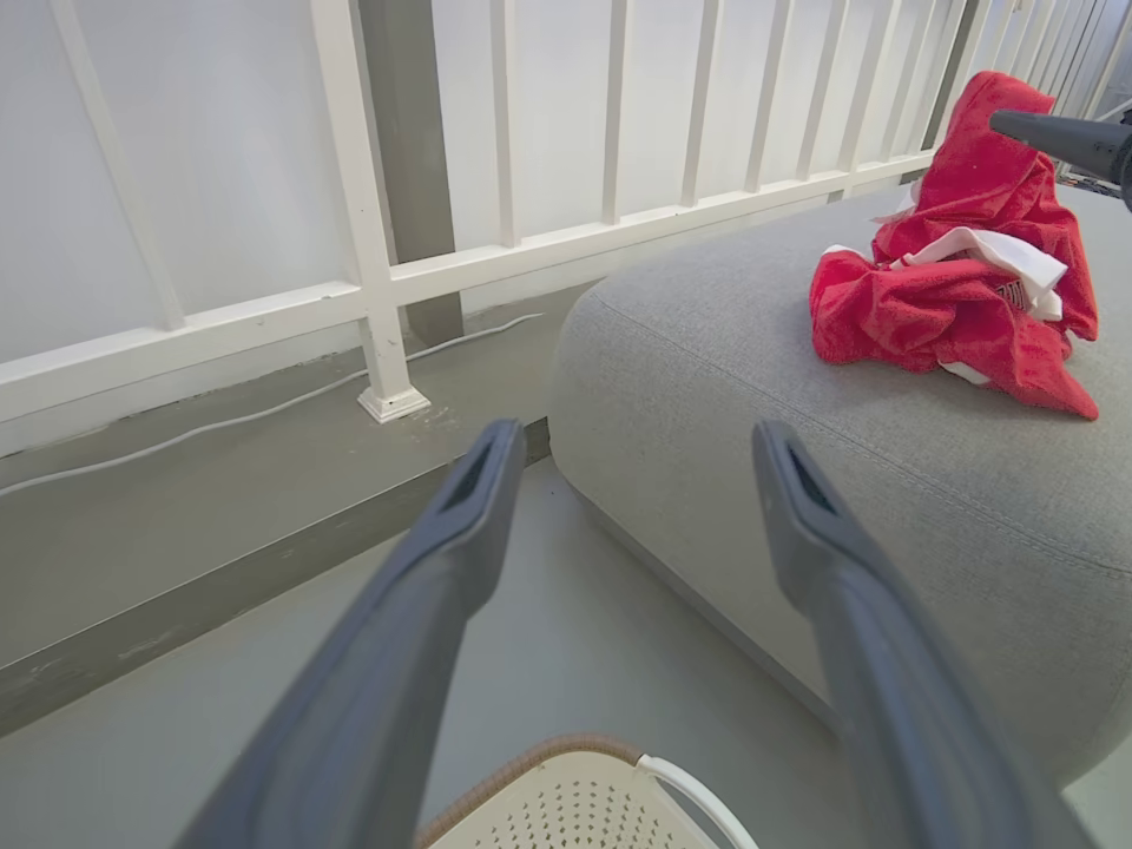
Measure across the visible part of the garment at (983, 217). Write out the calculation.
Actual size ≈ 20.2 cm
Endpoints: (950, 368), (1014, 79)
Size in the image = √((1014 − 950)² + (368 − 79)²) = 296 px
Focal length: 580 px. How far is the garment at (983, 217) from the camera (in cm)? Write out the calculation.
Depth = focal length × actual size ÷ size in the image = 580 × 20.2 ÷ 296 = 39.6 cm
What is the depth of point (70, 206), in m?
0.62
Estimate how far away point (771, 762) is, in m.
0.51
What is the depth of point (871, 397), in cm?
40.6
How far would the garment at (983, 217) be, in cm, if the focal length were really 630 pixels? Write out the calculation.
Depth = focal length × actual size ÷ size in the image = 630 × 20.2 ÷ 296 = 43.0 cm
